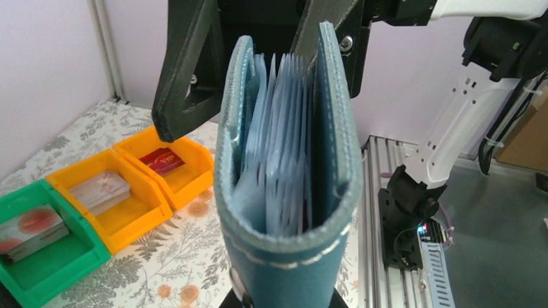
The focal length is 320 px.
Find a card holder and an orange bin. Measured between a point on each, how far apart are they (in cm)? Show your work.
Card holder: at (285, 261), depth ≈ 4.3 cm
Orange bin: at (193, 170), depth ≈ 68.1 cm
Gap across the image ≈ 18.4 cm
Depth gap = 68.1 - 4.3 = 63.8 cm
Distance = √(gap across the image² + depth gap²) = √(18.4² + 63.8²) = 66.4 cm
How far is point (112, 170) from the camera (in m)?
0.614
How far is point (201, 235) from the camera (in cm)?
58.6
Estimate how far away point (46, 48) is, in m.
0.654
